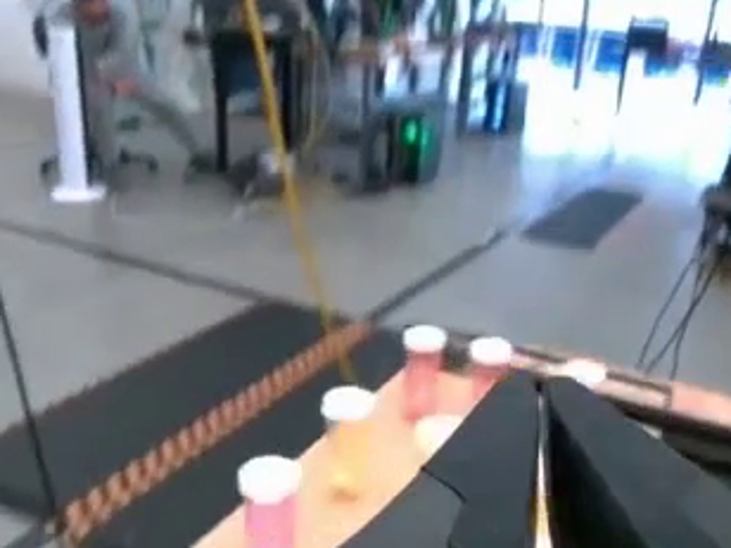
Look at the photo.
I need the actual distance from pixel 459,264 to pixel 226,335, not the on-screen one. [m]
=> Estimated: 1.254m.
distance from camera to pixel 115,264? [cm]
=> Looks like 359.7cm.
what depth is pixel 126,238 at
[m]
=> Its depth is about 3.949m.
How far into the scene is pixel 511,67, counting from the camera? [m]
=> It's about 5.034m away.
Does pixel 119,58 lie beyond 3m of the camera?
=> Yes.
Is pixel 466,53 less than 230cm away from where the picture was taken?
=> No.
